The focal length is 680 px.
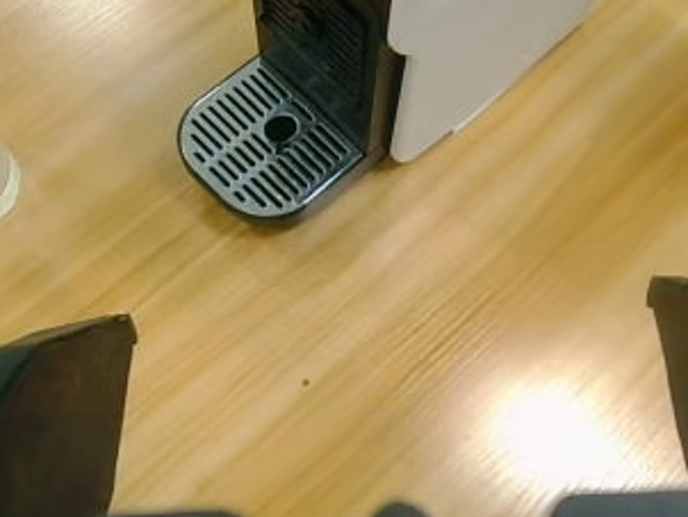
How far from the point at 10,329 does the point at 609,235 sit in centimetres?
33.5

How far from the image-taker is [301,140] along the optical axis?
38.2 centimetres

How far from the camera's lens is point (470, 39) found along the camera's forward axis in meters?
0.343

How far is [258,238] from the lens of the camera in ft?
1.264

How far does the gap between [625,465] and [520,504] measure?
0.205 feet

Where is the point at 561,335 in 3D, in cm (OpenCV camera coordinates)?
(12.2, 4.3, 37.1)

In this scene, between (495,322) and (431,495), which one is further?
(495,322)

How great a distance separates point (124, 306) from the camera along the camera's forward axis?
0.365 m

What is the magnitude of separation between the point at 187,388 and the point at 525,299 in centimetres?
19.1

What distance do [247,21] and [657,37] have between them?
26.3cm

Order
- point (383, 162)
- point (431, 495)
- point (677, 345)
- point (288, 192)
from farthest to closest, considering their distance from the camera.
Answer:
point (383, 162), point (288, 192), point (431, 495), point (677, 345)

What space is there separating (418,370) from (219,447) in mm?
112

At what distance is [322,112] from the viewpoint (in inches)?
15.25

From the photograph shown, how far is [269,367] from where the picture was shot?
35.5 cm

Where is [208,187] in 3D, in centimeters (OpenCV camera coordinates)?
(-7.1, -3.6, 37.1)

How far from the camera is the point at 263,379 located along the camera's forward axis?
352mm

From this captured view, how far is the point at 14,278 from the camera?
1.206 feet

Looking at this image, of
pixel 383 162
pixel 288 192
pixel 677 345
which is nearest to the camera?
pixel 677 345

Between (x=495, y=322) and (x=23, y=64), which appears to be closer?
(x=495, y=322)

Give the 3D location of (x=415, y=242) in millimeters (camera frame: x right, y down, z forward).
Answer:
(41, -9, 390)

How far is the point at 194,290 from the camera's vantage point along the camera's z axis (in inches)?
14.58

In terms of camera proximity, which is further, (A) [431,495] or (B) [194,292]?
(B) [194,292]

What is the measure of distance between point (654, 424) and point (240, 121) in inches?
10.98
